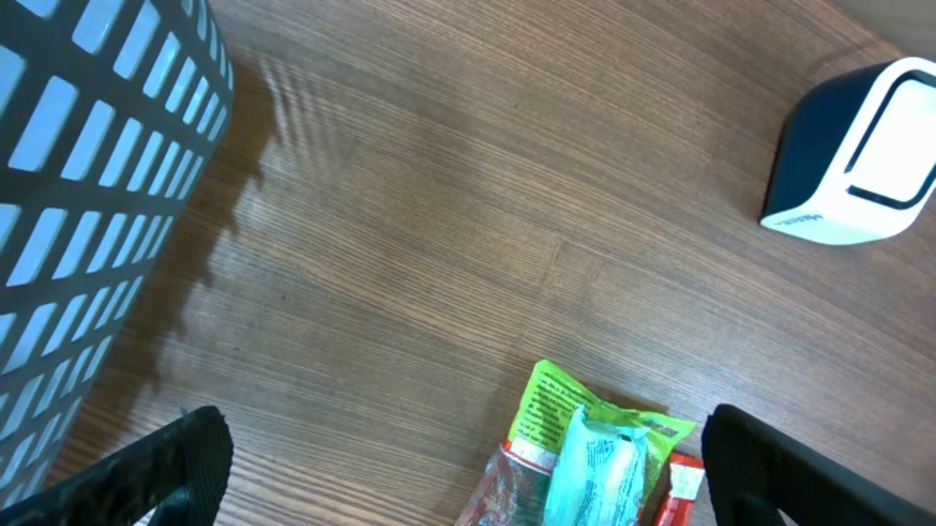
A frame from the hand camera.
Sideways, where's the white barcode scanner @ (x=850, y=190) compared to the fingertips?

About 26.4 centimeters to the right, I think.

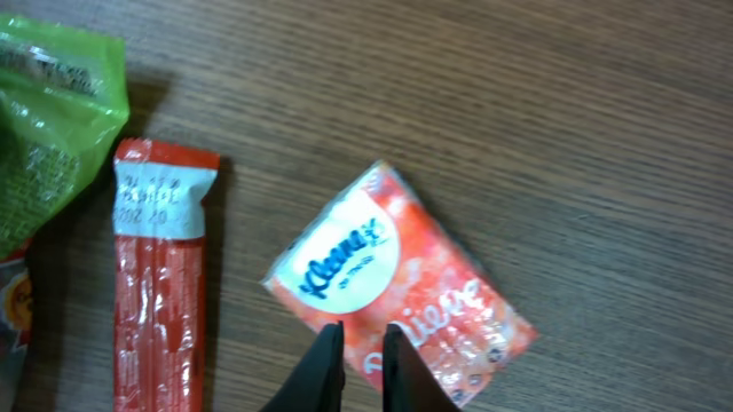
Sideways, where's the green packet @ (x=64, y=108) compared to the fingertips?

About 9.6 centimeters to the left, I think.

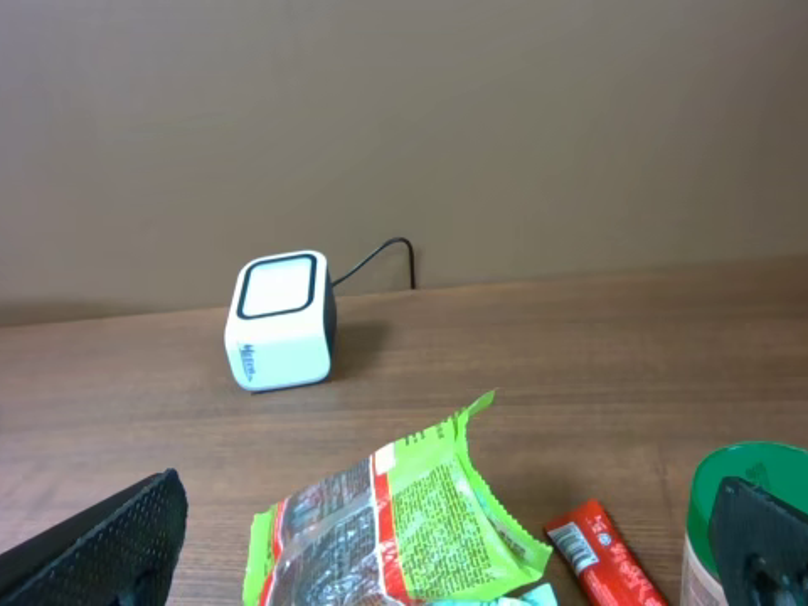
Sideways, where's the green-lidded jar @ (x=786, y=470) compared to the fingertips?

About 13.4 centimeters to the right, I think.

